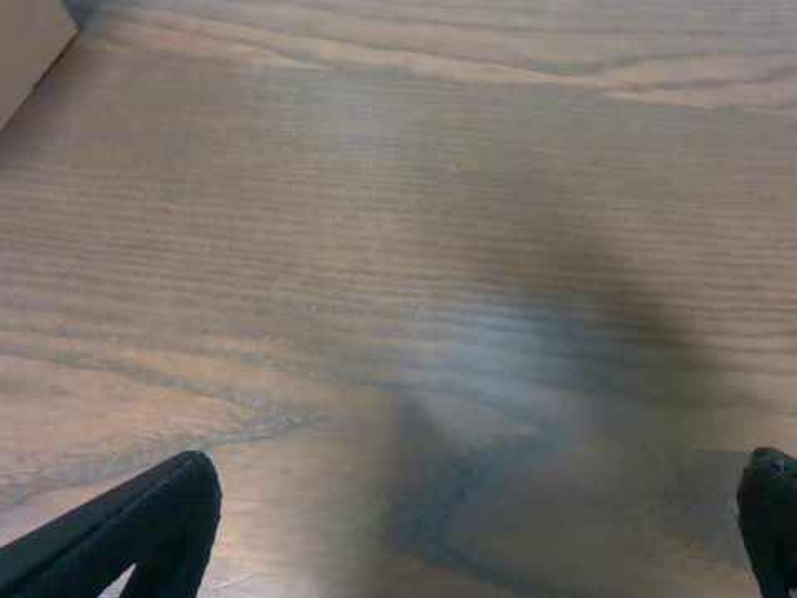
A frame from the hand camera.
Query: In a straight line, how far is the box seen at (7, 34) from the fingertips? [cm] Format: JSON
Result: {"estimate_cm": 28.2}
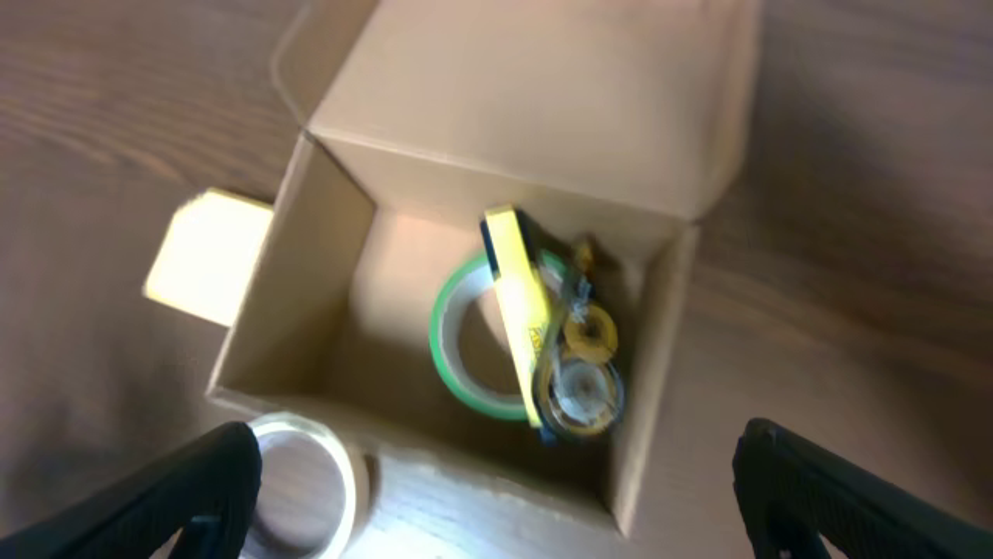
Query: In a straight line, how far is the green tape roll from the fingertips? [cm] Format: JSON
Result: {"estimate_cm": 19.7}
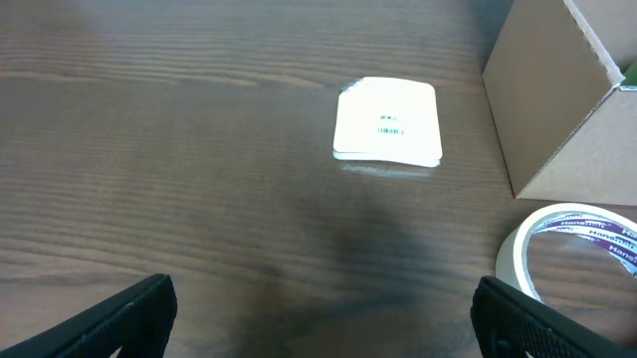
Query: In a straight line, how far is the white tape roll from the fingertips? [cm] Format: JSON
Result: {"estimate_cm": 18.6}
